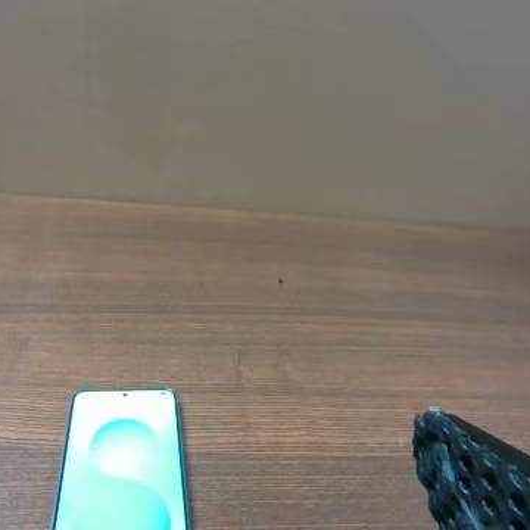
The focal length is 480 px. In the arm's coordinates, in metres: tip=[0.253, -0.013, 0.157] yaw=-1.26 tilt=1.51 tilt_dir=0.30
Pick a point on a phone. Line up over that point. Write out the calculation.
Phone: at (121, 470)
Going straight down, the gripper lands: below the picture
Gap right in the picture ≈ -0.030 m
Gap up in the picture ≈ 0.110 m
Picture right, in the arm's axes = (cos(yaw), sin(yaw)) = (cos(-1.26), sin(-1.26)) = (0.306, -0.952)
Picture up, in the arm's axes = (-sin(yaw), cos(yaw)) = (0.952, 0.306)
Move = gap right · picture right + gap up · picture up = -0.030 · (0.306, -0.952) + 0.110 · (0.952, 0.306) = (0.096, 0.062) m
Target = tip + move = (0.253, -0.013) + (0.096, 0.062) = (0.349, 0.049) m
Length of the move = √(0.096² + 0.062²) = 0.114 m
Lined up before the move (within 0.02 m)? 0.114 ≥ 0.02, so no
